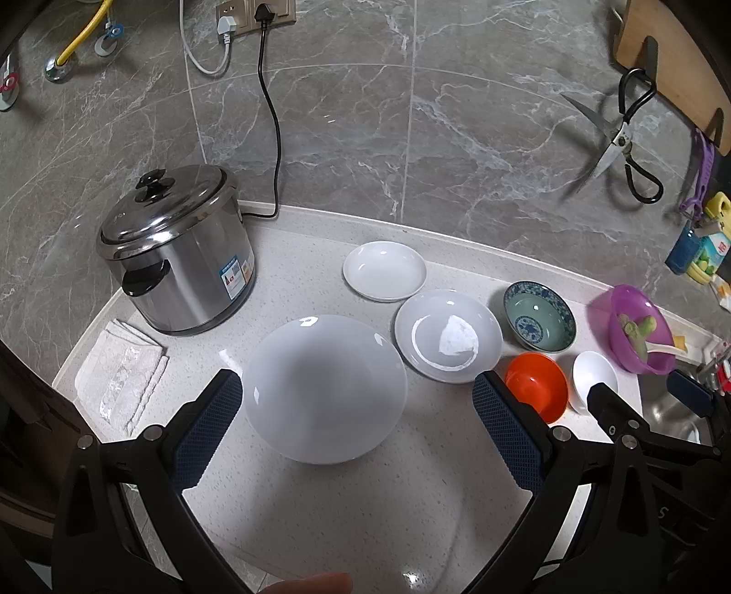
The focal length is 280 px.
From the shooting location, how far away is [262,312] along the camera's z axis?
44.0cm

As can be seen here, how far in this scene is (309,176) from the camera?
0.489 metres

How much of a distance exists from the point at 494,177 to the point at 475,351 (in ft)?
0.892

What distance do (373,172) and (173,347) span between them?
44.5 centimetres

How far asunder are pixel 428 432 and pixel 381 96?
0.472m

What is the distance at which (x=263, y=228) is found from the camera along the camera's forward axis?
1.956 ft

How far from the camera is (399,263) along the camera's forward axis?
52.0 cm

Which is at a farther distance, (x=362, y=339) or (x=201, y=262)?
(x=362, y=339)

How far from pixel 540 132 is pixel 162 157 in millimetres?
661

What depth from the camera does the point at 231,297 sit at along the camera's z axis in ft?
1.311

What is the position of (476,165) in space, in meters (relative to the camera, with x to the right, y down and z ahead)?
(0.185, -0.197, 0.376)

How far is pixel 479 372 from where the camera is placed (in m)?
0.366

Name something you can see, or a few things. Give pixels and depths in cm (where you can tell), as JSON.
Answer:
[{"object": "steel rice cooker", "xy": [176, 249], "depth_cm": 28.6}, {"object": "blue-green patterned bowl", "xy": [539, 316], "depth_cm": 42.0}, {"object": "small white plate", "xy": [385, 271], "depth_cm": 50.5}, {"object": "folded cloth", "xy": [121, 375], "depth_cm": 31.7}, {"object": "small white bowl", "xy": [595, 378]}, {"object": "medium white plate", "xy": [449, 336], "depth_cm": 41.1}]

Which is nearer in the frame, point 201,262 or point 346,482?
point 346,482

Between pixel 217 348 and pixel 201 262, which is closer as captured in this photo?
pixel 201 262

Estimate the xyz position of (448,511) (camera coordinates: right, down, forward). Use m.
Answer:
(0.106, 0.254, 0.242)

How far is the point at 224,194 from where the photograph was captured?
323 mm

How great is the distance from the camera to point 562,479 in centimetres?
4.4
